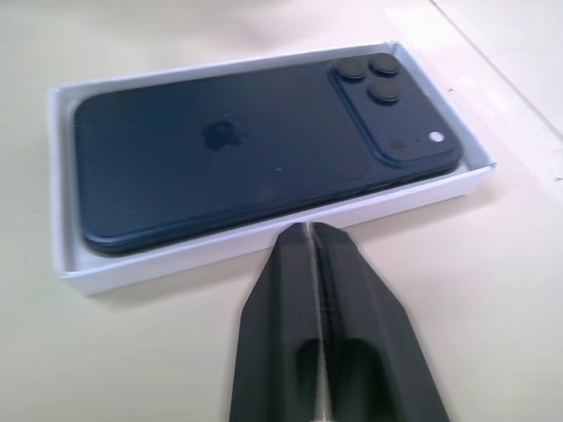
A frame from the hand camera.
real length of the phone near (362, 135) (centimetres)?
Tip to tip, the phone near (362, 135) measures about 15.8cm.
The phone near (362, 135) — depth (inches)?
The phone near (362, 135) appears at a camera distance of 5.9in.
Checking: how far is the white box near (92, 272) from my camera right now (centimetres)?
Measured from the camera, the white box near (92, 272) is 11.5cm away.
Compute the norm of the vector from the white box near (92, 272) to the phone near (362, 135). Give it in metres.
The white box near (92, 272) and the phone near (362, 135) sit about 0.118m from each other.
